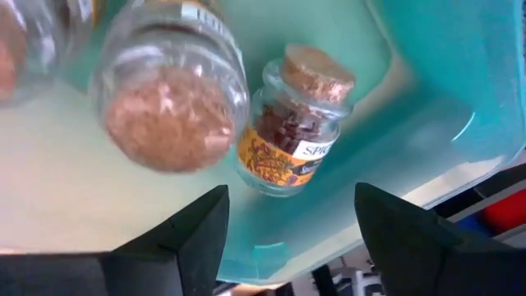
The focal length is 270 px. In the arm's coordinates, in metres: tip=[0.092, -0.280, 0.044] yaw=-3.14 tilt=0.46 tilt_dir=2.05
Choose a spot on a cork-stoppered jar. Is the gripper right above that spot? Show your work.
Cork-stoppered jar: pixel (291, 132)
Going straight down, the gripper lands at: (284, 179)
Offset right in the image ≈ 0.002 m
Offset up in the image ≈ 0.022 m
Image right, in the arm's axes = (cos(yaw), sin(yaw)) = (cos(-3.14), sin(-3.14)) = (-1.000, -0.002)
Image up, in the arm's axes = (-sin(yaw), cos(yaw)) = (0.002, -1.000)
Move = offset right * image right + offset up * image up = 0.002 * (-1.000, -0.002) + 0.022 * (0.002, -1.000) = (-0.002, -0.022) m
Goal = tip + move = (0.092, -0.280) + (-0.002, -0.022) = (0.090, -0.302) m
Distance to move = sqrt((-0.002)^2 + (-0.022)^2) = 0.022 m
Lined up (within 0.02 m)? 0.022 >= 0.02, so no
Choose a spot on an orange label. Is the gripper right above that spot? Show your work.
Orange label: pixel (285, 171)
Going straight down, the gripper lands at: (284, 179)
Offset right in the image ≈ 0.000 m
Offset up in the image ≈ 0.004 m
Image right, in the arm's axes = (cos(yaw), sin(yaw)) = (cos(-3.14), sin(-3.14)) = (-1.000, -0.002)
Image up, in the arm's axes = (-sin(yaw), cos(yaw)) = (0.002, -1.000)
Move = offset right * image right + offset up * image up = 0.000 * (-1.000, -0.002) + 0.004 * (0.002, -1.000) = (0.000, -0.004) m
Goal = tip + move = (0.092, -0.280) + (0.000, -0.004) = (0.092, -0.284) m
Distance to move = sqrt(0.000^2 + (-0.004)^2) = 0.004 m
Lined up (within 0.02 m)? 0.004 < 0.02, so yes
